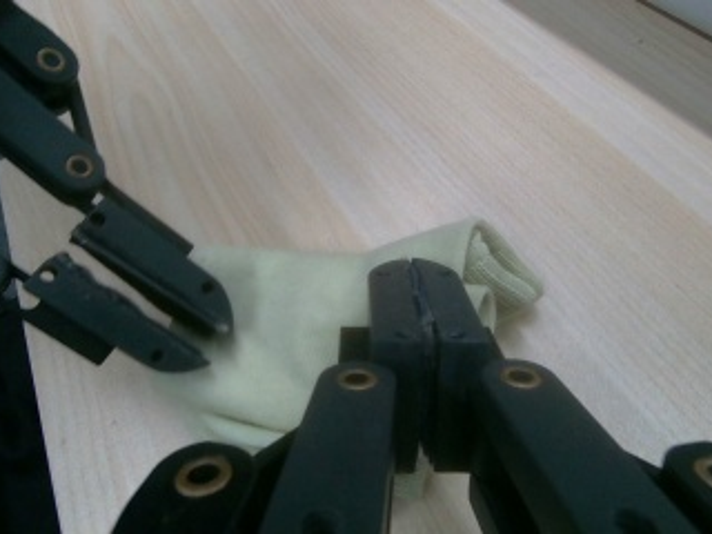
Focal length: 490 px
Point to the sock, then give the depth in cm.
<283, 312>, 11 cm
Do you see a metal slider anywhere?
No
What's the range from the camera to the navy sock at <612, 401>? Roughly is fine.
I don't see any navy sock in this image.
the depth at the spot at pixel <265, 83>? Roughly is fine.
20 cm
